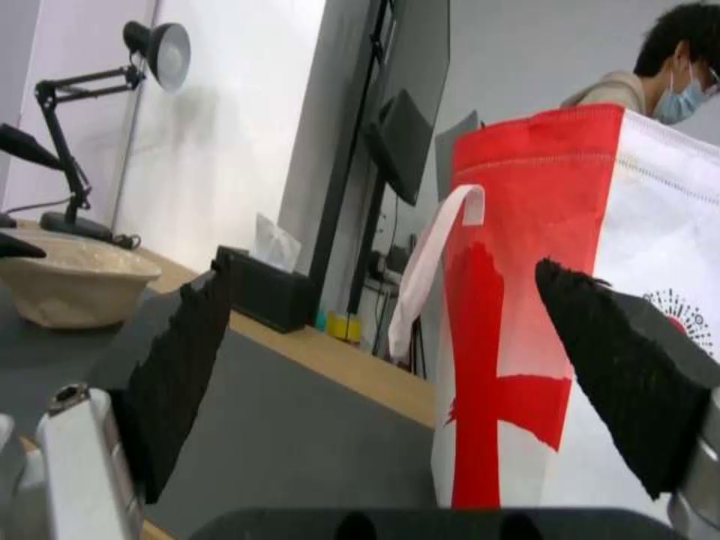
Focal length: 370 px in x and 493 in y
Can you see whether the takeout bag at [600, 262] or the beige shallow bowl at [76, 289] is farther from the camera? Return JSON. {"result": "beige shallow bowl"}
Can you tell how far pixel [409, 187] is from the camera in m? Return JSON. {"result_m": 1.48}
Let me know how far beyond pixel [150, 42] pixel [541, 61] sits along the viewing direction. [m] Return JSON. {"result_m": 1.76}
